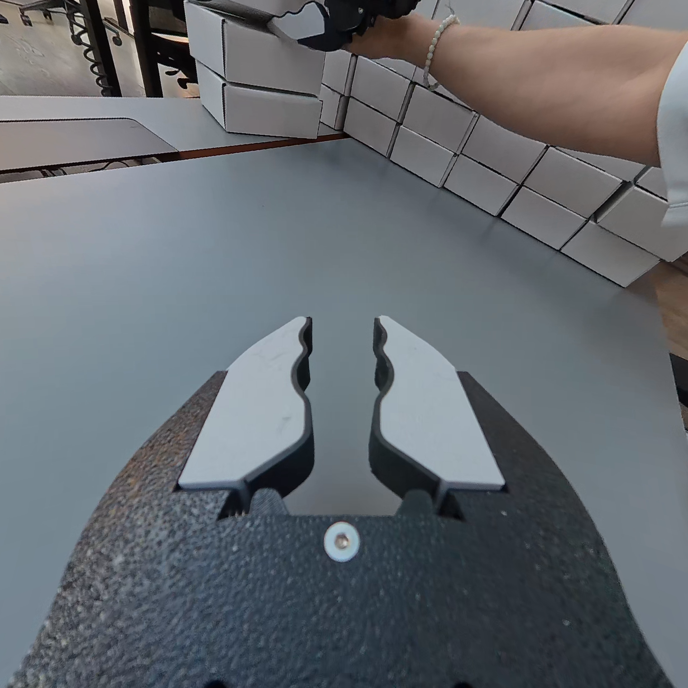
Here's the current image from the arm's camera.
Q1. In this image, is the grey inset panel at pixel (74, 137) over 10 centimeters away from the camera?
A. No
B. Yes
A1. B.

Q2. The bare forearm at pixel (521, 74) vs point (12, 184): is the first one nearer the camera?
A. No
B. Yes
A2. A.

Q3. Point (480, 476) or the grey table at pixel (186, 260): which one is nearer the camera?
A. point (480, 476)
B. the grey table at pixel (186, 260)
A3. A.

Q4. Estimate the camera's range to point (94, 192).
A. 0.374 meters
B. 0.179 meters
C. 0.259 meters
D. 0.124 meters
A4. C.

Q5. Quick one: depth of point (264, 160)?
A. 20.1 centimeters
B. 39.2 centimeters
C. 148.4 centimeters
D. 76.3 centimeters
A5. B.

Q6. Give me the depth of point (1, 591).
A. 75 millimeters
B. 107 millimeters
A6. B.

